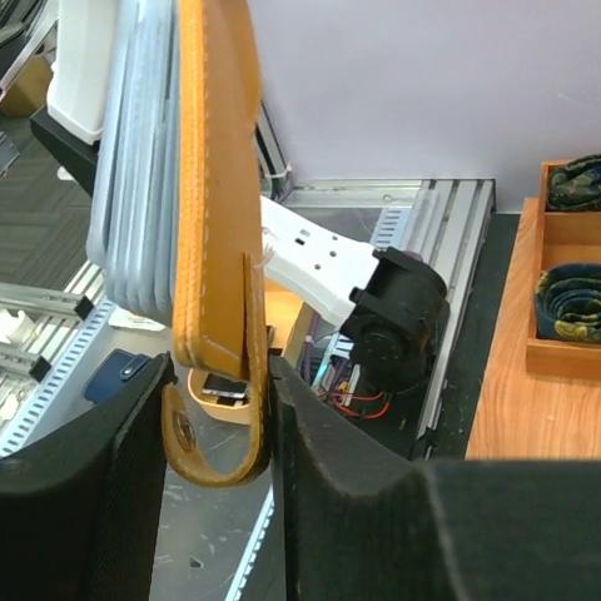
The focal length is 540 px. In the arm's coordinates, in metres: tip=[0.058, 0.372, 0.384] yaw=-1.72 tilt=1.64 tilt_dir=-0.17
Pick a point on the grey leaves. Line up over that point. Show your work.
Grey leaves: at (137, 188)
Going straight down, the gripper lands: below the image
Gap right in the image: about -0.005 m
Gap up in the image: about 0.017 m
Image right, in the arm's axes = (cos(yaw), sin(yaw)) = (cos(-1.72), sin(-1.72)) = (-0.149, -0.989)
Image up, in the arm's axes = (-sin(yaw), cos(yaw)) = (0.989, -0.149)
Move = gap right * image right + gap up * image up = -0.005 * (-0.149, -0.989) + 0.017 * (0.989, -0.149) = (0.018, 0.002) m
Target = tip + move = (0.058, 0.372) + (0.018, 0.002) = (0.076, 0.374) m
Length of the move = sqrt(0.018^2 + 0.002^2) = 0.018 m
Already lined up (within 0.02 m)? 0.018 < 0.02, so yes
